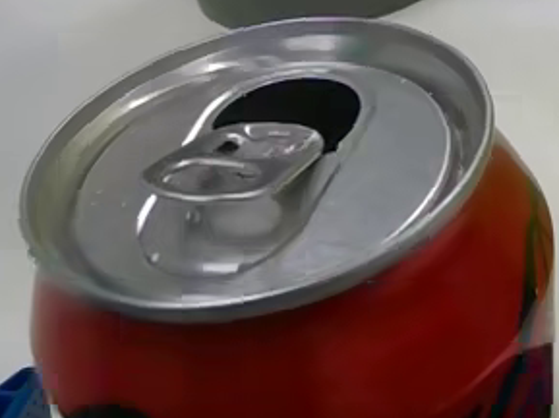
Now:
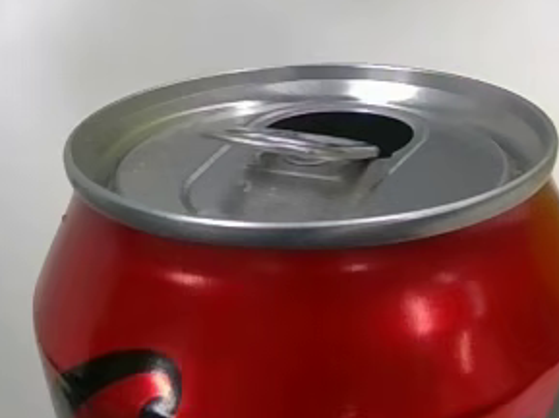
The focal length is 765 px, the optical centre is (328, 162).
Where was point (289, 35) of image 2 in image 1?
hidden
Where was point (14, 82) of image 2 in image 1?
out of view
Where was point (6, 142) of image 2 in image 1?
out of view
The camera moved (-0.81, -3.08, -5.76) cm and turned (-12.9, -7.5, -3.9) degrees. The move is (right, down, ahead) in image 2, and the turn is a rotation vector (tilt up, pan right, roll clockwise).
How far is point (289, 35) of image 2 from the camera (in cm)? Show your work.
In image 1: hidden, so can't triangulate
Estimated depth ≈ 40.5 cm
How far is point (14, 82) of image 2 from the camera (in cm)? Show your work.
In image 1: out of view, so can't triangulate
Estimated depth ≈ 42.5 cm
